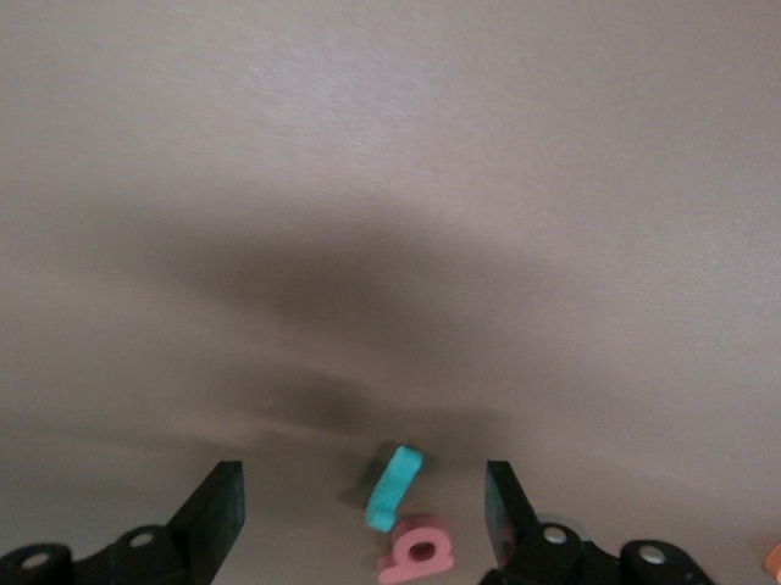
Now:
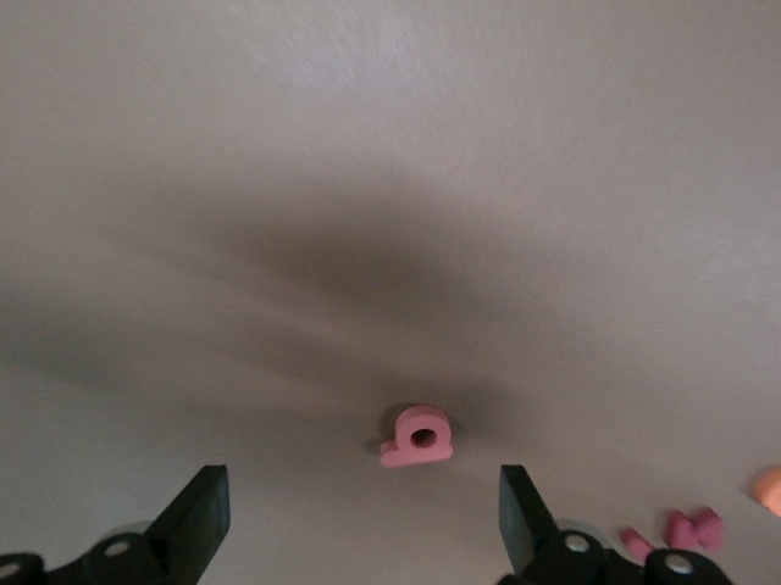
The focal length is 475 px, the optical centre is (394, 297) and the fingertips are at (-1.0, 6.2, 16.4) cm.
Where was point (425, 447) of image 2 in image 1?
[424, 561]
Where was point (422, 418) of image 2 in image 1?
[421, 530]
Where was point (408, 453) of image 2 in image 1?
[405, 568]
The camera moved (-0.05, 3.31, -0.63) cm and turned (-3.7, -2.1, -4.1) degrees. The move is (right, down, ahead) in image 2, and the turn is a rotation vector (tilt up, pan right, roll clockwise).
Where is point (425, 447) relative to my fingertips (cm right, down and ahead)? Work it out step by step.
In image 1: (424, 561)
Lens distortion: small
Without the rotation = (424, 561) rotated by (3.7, 2.1, 4.1) degrees = (423, 525)
Shift in y = 525 - 447 = 78 px
Pixels from centre = 525 - 297 = 228 px
Depth = (focal length · move down - pixels from centre · move ahead) / shift = (475 · 3.31 - 228 · (-0.63)) / 78 = (1572.25 - (-143.64)) / 78 = 1715.89 / 78 = 22.0 cm
Right of the camera = (x - centre x) · depth / focal length = (425 - 394) · 22.0 / 475 = 1.4 cm
Down from the camera = (y - centre y) · depth / focal length = (447 - 297) · 22.0 / 475 = 6.9 cm
Offset = (right, down, depth) - fingertips = (1.4, 6.9, 22.0) - (-1.0, 6.2, 16.4) = (2.4, 0.7, 5.6) cm
Between the fingers? no
